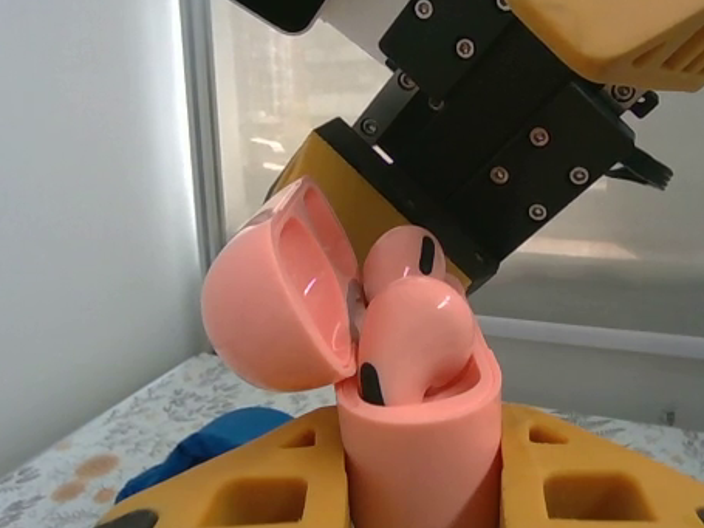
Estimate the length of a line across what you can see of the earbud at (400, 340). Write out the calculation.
Physical size ~ 1.4 cm
Opposite edges: (359, 340), (474, 340)
Apparent size = 474 - 359 = 115 px
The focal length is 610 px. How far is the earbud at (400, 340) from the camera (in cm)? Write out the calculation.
Distance from the camera = focal length * physical size / apparent size = 610 * 1.4 / 115 = 7.4 cm
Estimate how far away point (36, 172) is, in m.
0.665
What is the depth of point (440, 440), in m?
0.068
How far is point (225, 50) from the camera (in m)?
0.868
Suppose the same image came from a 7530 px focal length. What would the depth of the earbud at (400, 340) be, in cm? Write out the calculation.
Distance from the camera = focal length * physical size / apparent size = 7530 * 1.4 / 115 = 91.7 cm
